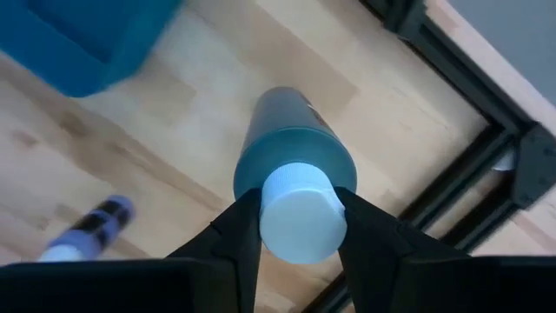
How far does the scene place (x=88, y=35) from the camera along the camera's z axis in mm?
237

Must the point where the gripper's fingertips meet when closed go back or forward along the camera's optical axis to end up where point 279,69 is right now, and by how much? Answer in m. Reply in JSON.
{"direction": "forward", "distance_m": 0.137}

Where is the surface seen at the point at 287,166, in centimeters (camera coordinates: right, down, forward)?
(0.4, 0.4, 10.0)

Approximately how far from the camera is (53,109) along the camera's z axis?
254mm

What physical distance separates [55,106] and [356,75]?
271 mm

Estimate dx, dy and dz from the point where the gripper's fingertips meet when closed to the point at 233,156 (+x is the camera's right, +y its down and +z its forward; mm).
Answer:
(-51, -17, 160)

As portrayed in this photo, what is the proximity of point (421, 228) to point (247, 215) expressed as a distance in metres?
0.25

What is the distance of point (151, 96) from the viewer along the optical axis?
9.93 inches

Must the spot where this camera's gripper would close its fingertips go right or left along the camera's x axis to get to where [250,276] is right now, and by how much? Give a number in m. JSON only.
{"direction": "left", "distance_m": 0.018}

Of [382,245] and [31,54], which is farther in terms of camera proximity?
[31,54]

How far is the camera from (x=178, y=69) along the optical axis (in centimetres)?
24.5

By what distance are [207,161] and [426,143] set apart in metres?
0.21

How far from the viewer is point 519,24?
0.24 meters

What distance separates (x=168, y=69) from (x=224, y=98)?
0.05 metres

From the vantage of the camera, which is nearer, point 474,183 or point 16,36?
point 16,36

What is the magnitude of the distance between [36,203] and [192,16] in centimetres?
24.1

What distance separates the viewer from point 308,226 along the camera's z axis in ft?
0.29

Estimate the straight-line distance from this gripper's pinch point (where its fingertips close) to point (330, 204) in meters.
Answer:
0.02

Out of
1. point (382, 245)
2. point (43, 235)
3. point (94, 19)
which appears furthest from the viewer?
point (43, 235)

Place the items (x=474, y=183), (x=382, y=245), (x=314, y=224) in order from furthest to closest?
(x=474, y=183)
(x=314, y=224)
(x=382, y=245)

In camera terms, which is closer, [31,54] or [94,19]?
[31,54]

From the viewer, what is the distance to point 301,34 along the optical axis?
238mm

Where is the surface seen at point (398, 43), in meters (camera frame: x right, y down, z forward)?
(0.104, -0.095, 0.240)

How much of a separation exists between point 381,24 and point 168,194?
0.812 ft

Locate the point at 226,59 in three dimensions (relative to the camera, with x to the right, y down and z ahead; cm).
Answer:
(-4.3, -8.2, 24.3)

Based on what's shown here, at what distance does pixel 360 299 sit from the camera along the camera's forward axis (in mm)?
81

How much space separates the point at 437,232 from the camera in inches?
11.57
